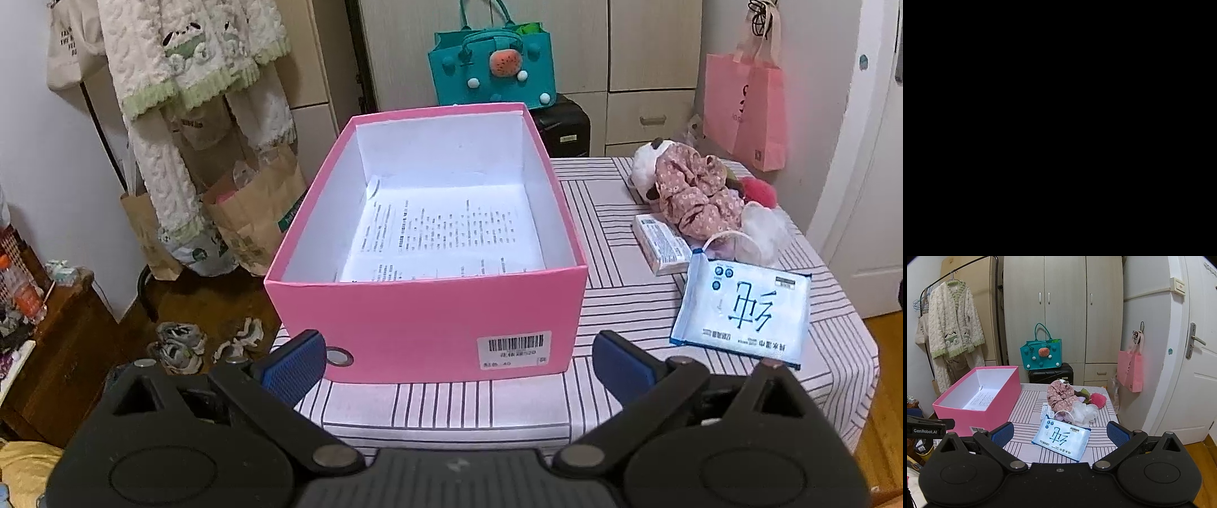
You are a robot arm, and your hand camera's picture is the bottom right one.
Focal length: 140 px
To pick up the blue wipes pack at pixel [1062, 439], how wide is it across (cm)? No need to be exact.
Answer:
It's about 7 centimetres across.
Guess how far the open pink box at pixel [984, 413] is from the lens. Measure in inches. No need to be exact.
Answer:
11 inches.
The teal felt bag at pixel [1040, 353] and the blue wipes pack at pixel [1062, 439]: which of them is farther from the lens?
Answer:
Farther: the teal felt bag
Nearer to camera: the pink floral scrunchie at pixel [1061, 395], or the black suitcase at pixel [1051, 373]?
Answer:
The nearer one is the pink floral scrunchie.
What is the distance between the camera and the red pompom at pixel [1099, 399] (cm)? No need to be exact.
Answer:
I'd say 46 centimetres.
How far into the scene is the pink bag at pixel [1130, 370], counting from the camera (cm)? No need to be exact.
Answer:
Close to 93 centimetres.
